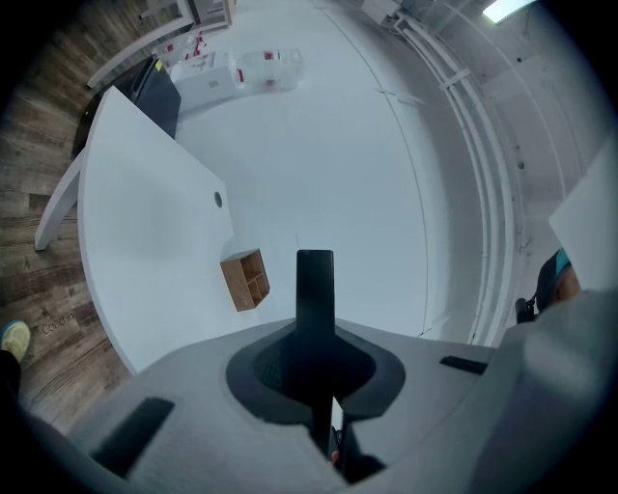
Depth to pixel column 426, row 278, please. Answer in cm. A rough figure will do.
Approx. 112 cm.
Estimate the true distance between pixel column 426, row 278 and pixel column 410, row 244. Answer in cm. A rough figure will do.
Approx. 41 cm.
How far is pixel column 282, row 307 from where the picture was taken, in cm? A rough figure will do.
Approx. 89 cm.
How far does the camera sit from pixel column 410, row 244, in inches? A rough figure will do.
Approx. 41 in.
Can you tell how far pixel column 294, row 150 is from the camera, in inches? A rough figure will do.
Approx. 32 in.
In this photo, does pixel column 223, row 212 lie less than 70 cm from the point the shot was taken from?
Yep.
